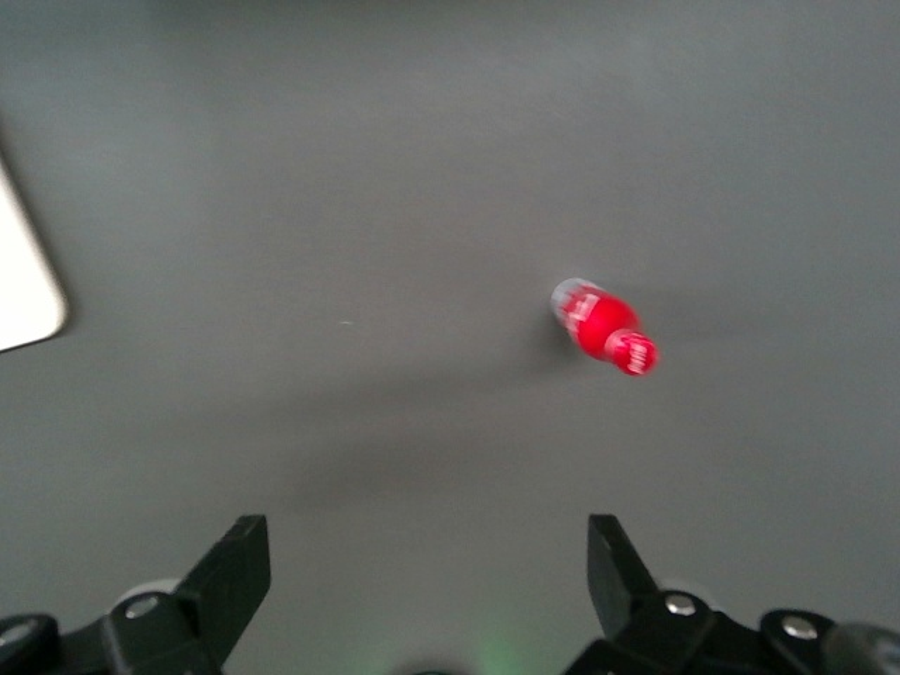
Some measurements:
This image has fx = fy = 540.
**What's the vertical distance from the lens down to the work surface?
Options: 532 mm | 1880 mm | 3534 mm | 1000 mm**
532 mm

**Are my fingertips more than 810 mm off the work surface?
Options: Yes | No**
No

